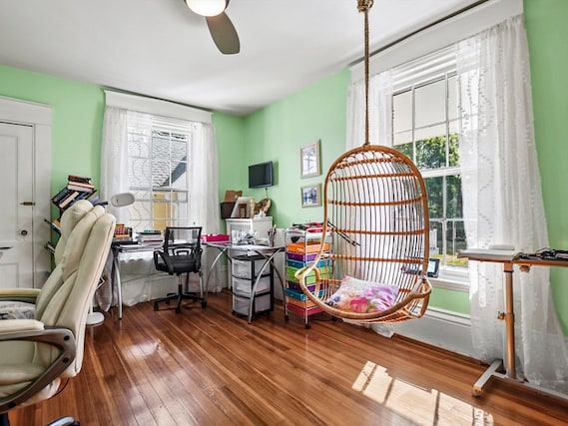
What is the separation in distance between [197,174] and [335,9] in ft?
9.14

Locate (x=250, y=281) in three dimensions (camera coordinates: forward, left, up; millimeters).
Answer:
(3169, 360, -720)

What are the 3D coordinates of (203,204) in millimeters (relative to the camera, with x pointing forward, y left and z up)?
(4360, 1178, 131)

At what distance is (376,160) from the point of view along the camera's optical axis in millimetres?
2234

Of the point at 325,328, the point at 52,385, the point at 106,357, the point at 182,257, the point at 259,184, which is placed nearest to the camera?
the point at 52,385

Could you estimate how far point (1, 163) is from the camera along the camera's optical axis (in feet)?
10.1

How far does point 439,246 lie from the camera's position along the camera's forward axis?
2693 millimetres

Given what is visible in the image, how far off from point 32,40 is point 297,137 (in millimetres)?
2807

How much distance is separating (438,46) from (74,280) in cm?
301

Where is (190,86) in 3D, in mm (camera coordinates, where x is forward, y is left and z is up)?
(3665, 1150, 1547)

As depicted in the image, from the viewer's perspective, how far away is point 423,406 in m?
1.74

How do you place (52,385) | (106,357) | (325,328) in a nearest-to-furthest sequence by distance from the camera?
(52,385), (106,357), (325,328)

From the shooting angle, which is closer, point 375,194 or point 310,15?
point 310,15

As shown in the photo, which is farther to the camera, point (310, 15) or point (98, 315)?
point (98, 315)

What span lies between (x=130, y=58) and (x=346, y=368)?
340cm

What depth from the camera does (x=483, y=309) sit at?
2215 millimetres

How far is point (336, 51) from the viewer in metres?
2.97

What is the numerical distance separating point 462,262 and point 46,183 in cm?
428

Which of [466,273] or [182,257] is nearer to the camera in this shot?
[466,273]

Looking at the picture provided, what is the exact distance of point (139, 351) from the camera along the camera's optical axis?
2390 millimetres

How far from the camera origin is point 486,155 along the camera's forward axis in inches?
88.1

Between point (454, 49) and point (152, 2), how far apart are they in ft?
7.73

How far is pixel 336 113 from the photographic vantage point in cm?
342
